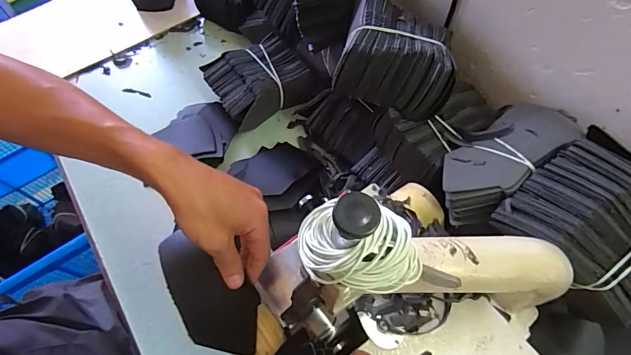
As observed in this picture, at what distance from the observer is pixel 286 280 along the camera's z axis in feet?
1.300

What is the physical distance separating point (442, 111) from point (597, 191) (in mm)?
182

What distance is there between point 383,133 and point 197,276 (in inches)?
11.10

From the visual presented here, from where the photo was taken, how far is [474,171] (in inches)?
16.08

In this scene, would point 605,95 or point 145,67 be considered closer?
point 605,95

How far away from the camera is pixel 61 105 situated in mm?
300

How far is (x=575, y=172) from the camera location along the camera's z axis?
14.67 inches

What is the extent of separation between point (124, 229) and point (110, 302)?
10.6cm

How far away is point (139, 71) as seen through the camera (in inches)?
27.70

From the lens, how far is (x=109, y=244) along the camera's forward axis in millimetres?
544

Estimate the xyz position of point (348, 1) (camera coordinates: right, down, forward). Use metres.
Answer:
(0.043, -0.235, 0.510)

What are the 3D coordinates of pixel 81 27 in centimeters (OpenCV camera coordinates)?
(-47.9, -30.6, 74.4)

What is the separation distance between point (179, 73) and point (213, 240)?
48.7 centimetres

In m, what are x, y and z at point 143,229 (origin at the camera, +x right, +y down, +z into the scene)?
(-0.258, 0.078, 0.553)

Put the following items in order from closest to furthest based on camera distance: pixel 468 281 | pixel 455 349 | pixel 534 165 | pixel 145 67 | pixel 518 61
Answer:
pixel 468 281 → pixel 455 349 → pixel 534 165 → pixel 518 61 → pixel 145 67

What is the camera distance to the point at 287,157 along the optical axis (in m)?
0.590

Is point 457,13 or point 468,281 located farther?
point 457,13

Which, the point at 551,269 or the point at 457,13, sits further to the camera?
the point at 457,13

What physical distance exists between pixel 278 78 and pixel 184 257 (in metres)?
0.344

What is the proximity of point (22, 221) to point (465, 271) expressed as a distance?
153.8 cm

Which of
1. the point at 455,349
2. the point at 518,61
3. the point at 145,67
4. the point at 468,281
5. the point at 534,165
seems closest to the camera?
the point at 468,281

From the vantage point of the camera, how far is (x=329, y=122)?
591 mm

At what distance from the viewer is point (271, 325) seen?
367 millimetres
